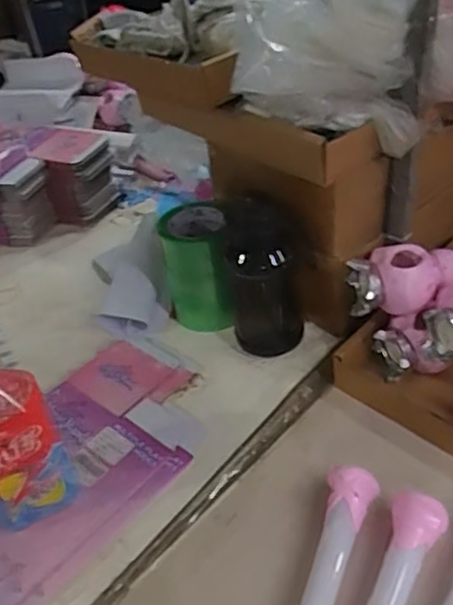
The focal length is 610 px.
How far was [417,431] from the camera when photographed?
74.8 centimetres

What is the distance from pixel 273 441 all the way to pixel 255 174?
334 millimetres

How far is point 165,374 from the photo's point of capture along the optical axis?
830mm

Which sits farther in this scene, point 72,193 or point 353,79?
point 72,193

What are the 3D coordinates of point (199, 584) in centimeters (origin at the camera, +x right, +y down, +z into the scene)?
(-2.6, 28.1, 62.3)

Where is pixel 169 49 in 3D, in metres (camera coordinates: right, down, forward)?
(-0.072, -0.319, 0.757)

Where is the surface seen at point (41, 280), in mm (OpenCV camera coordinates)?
(-320, -39, 1074)

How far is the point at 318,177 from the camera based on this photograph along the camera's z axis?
67.1cm

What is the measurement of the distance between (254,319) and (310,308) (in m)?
0.09

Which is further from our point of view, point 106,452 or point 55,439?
point 106,452

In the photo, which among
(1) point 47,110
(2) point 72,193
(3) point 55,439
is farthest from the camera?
(1) point 47,110

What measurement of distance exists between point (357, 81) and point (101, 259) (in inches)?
22.52

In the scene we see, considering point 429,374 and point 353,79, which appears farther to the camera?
point 429,374

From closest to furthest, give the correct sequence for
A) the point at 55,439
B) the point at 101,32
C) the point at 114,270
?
the point at 55,439, the point at 101,32, the point at 114,270

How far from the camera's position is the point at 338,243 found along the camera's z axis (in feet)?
2.48

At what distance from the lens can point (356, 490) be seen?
0.64 m

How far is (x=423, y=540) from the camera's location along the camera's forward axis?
0.60 meters

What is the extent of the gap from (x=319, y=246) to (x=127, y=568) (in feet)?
1.38

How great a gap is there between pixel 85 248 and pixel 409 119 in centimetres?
66.7

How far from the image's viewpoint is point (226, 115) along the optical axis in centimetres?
73.7

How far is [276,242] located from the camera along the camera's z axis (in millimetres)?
750

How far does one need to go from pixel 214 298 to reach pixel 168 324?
91 millimetres

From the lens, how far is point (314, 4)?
0.62 metres
